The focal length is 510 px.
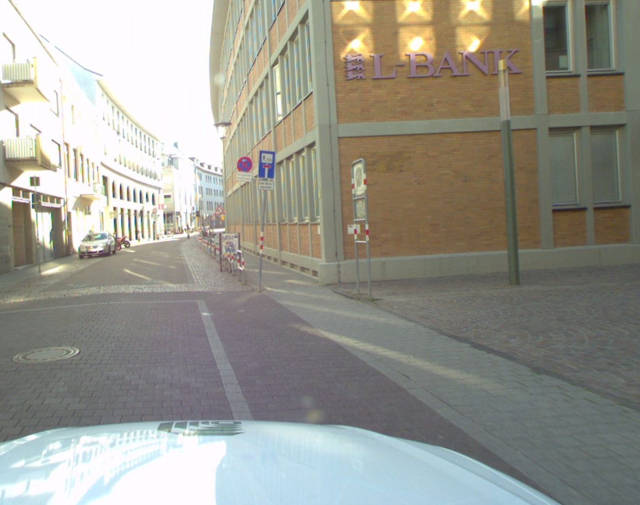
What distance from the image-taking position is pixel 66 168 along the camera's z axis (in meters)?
30.2

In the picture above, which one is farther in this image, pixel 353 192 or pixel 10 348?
pixel 353 192

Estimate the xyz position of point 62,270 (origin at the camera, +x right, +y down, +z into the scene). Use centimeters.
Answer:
(-1027, 76, 1884)

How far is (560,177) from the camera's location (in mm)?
14395

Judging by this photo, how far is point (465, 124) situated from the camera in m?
13.4

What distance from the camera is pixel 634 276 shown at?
484 inches

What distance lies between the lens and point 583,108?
1430cm

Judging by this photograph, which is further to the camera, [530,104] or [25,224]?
[25,224]

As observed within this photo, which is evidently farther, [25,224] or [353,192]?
[25,224]

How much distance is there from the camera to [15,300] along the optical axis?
10707 millimetres

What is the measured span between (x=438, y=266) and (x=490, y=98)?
13.9 feet

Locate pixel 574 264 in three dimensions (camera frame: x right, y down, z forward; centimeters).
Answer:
(574, 24, 1415)

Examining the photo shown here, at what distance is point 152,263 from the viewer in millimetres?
19646

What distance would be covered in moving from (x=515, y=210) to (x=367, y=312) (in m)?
4.38

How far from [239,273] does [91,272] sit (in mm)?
5686

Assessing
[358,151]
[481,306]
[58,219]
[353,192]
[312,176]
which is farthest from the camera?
[58,219]

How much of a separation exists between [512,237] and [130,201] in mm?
54747

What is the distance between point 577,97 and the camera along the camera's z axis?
14262 mm

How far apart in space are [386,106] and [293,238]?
4.80m

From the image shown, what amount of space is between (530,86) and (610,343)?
8.95 metres

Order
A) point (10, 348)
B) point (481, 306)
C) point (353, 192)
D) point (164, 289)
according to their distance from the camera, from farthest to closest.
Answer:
point (164, 289) > point (353, 192) > point (481, 306) > point (10, 348)

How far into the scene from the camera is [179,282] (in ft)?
44.2

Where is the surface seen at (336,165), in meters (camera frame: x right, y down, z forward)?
(0.27, -2.05, 12.55)
